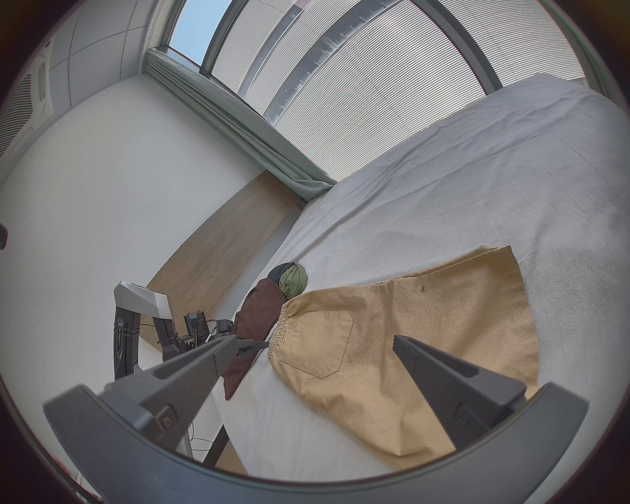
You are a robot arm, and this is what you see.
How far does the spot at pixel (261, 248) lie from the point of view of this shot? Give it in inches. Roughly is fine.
around 45 inches
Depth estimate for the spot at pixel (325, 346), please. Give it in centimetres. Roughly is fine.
around 26 centimetres
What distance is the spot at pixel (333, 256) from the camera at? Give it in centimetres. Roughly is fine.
around 52 centimetres
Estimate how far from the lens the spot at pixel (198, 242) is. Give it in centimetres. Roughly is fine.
around 91 centimetres
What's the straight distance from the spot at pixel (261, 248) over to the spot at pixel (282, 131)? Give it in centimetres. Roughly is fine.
around 91 centimetres
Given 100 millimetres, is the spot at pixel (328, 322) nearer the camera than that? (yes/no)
no
